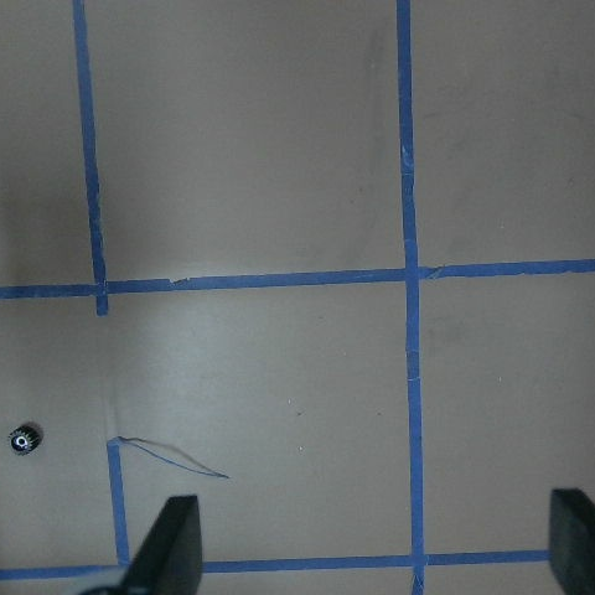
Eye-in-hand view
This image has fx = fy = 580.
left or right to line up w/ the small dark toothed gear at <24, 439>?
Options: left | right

left

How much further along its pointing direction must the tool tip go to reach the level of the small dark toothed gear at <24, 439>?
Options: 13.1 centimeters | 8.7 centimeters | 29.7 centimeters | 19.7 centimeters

29.7 centimeters

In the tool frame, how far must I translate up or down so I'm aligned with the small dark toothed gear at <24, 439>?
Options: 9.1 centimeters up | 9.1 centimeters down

9.1 centimeters down

